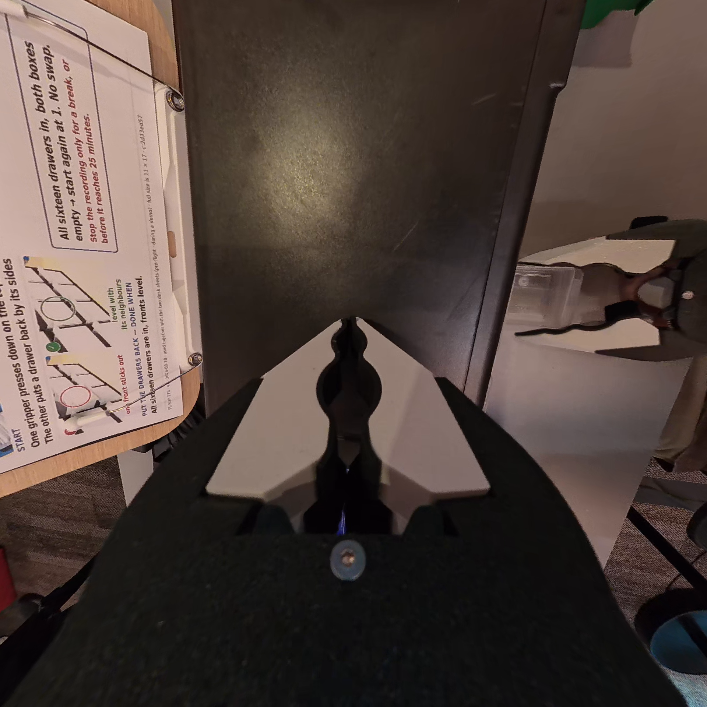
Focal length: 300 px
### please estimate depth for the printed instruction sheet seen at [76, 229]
Roughly 0.194 m.

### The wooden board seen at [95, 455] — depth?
Roughly 0.234 m.

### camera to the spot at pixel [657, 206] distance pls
Roughly 0.303 m.

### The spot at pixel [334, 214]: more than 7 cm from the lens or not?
Yes.

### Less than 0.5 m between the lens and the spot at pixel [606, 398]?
Yes.

